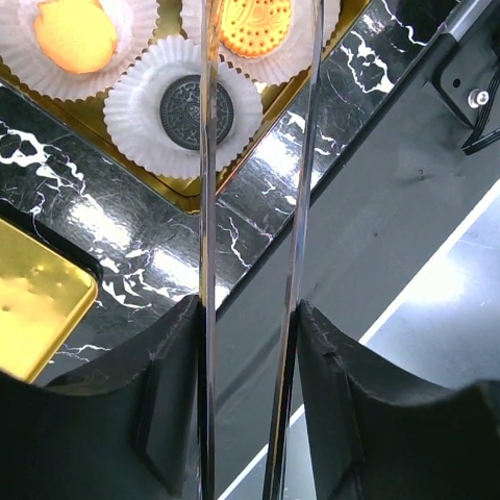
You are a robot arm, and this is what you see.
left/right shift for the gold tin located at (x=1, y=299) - 179 mm left
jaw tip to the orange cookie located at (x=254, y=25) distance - 184 mm
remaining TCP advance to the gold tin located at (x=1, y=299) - 78 mm
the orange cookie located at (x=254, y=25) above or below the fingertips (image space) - above
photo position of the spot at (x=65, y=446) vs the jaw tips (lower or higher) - lower
